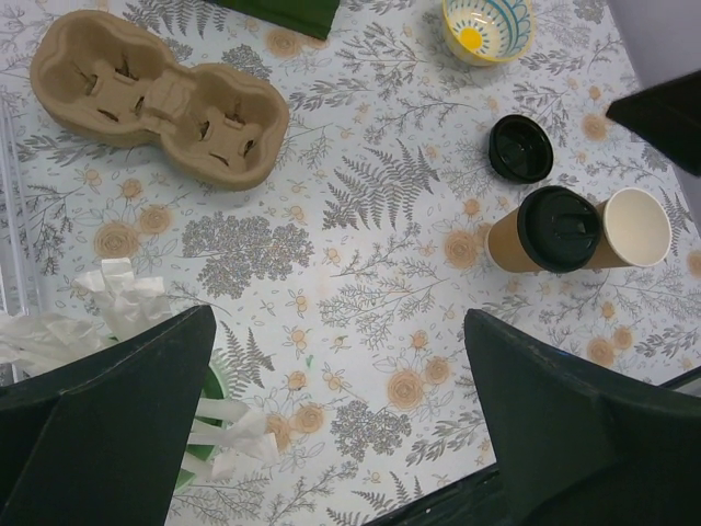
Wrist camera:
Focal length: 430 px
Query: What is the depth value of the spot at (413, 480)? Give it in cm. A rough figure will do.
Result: 44 cm
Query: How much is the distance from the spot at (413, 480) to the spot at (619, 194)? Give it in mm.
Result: 373 mm
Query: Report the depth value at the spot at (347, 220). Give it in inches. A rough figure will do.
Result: 19 in
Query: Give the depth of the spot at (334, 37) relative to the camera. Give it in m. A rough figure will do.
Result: 0.51 m
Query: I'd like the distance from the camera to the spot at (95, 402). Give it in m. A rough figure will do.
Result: 0.08 m
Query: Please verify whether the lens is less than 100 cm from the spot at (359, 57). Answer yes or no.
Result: yes
